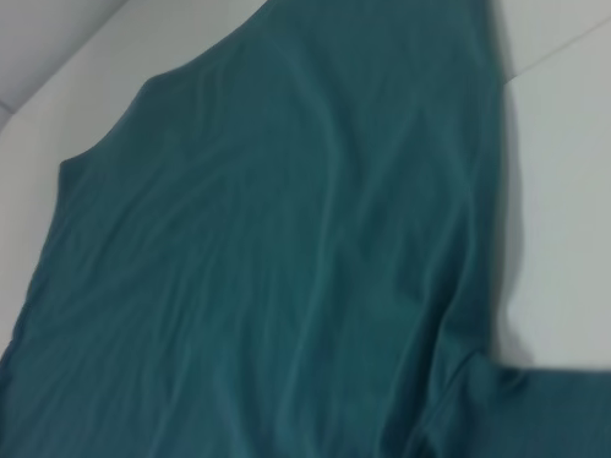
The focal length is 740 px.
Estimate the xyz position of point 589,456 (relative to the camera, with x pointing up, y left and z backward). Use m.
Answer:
(-0.076, -0.094, -0.246)

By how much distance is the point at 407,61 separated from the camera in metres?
0.46

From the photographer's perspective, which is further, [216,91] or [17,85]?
[17,85]

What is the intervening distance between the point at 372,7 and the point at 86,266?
338 mm

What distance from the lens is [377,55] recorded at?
485 mm

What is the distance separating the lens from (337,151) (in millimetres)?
462

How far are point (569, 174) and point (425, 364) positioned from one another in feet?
0.34

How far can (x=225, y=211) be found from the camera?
20.86 inches

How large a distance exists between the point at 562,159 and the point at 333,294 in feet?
0.44

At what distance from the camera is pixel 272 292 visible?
0.44 m

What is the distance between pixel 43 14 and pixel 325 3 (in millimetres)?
630

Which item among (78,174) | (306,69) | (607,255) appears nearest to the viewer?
(607,255)

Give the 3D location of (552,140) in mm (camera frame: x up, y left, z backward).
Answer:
(41, -113, -342)

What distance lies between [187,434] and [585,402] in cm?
24.0

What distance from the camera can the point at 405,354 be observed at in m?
0.33

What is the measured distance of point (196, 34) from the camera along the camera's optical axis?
767 mm

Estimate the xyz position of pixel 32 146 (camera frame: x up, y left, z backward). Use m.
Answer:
(0.112, 0.370, -1.021)

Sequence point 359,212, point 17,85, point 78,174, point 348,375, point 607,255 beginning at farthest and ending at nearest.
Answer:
point 17,85
point 78,174
point 359,212
point 348,375
point 607,255

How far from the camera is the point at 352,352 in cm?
35.6

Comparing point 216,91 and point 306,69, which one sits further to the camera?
point 216,91

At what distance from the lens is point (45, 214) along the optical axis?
2.732 feet

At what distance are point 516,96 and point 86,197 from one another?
49.7 centimetres

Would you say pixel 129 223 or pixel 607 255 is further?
pixel 129 223
